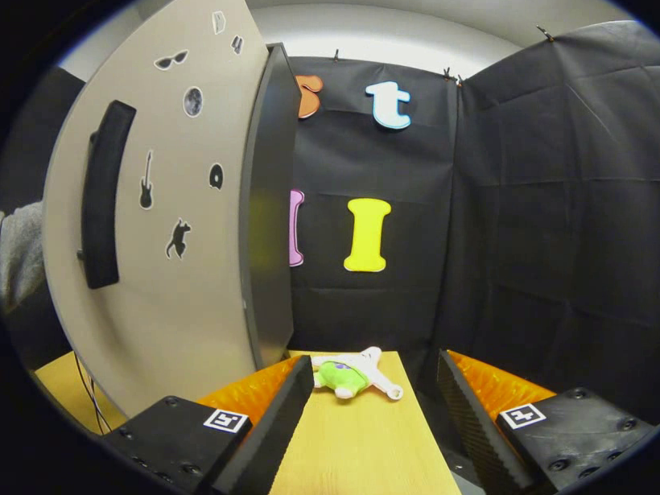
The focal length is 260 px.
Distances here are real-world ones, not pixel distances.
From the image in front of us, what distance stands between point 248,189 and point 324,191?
1.696 feet

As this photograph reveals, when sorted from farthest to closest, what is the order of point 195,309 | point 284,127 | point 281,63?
point 284,127 > point 281,63 > point 195,309

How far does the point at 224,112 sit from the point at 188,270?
0.260 meters

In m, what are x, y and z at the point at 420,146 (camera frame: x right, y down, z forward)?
(0.347, -0.459, 0.901)

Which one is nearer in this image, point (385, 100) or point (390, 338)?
point (385, 100)

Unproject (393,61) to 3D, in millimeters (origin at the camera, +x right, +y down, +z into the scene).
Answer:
(251, -984, 875)

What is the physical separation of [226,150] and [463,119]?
3.255 feet

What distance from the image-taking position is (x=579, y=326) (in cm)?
39.2

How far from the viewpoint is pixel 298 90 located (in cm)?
64.0

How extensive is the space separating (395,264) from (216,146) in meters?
0.806

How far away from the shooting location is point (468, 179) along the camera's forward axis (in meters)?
0.861

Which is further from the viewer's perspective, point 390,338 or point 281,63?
point 390,338

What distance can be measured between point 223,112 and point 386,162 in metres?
0.720

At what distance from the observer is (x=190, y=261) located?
283 mm

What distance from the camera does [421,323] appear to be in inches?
39.56

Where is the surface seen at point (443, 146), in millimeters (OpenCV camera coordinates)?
(453, -475, 902)

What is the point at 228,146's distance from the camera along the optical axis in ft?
1.159

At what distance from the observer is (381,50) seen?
2.840 feet

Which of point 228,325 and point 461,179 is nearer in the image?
point 228,325

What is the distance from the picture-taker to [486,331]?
0.727 m

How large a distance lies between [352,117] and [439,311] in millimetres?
970

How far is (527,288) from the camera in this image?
0.586 m

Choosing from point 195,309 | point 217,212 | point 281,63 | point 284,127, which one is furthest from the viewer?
point 284,127
